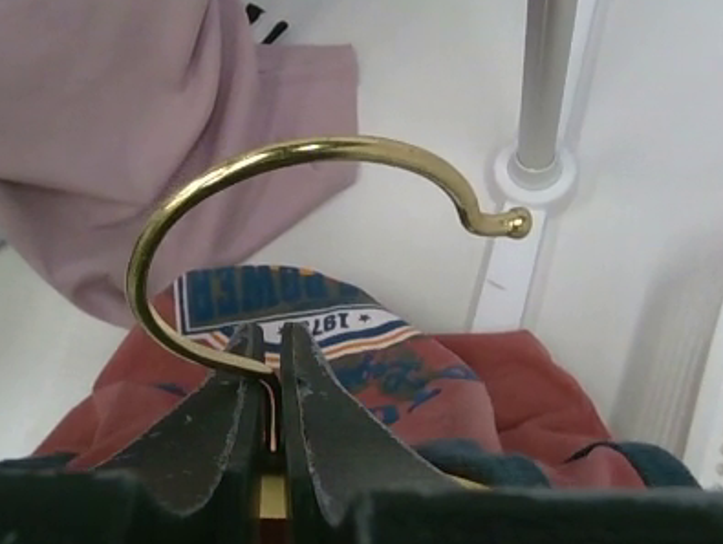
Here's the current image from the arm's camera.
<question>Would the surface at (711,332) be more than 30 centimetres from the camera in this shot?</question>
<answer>Yes.</answer>
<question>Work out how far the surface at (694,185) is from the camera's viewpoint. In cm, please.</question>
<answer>The camera is 52.7 centimetres from the surface at (694,185).</answer>
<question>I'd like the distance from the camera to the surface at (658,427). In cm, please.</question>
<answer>It's 47.0 centimetres away.</answer>
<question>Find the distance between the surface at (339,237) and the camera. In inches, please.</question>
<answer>Maybe 21.0 inches.</answer>
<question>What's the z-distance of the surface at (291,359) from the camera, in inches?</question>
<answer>Depth: 4.7 inches.</answer>
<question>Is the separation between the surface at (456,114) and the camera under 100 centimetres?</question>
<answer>Yes.</answer>
